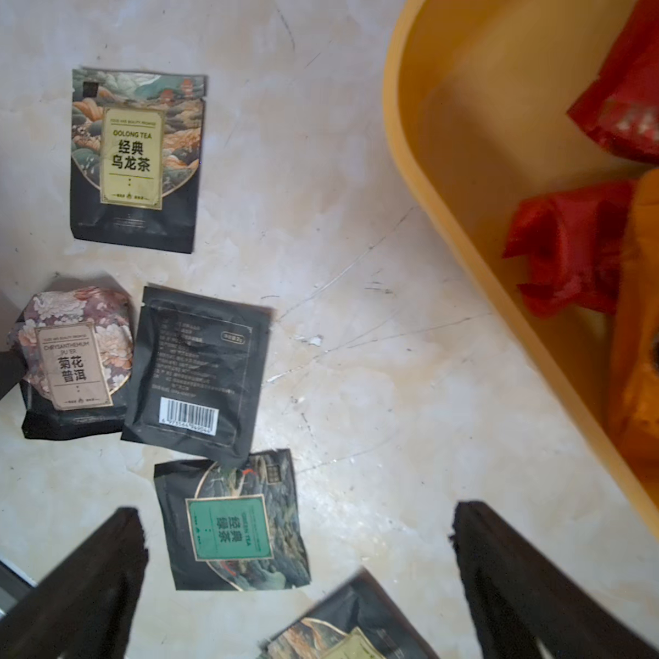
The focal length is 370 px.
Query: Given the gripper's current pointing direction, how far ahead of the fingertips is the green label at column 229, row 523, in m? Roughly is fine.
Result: 0.09 m
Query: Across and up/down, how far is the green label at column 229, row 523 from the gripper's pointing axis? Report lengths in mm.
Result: left 42 mm, down 117 mm
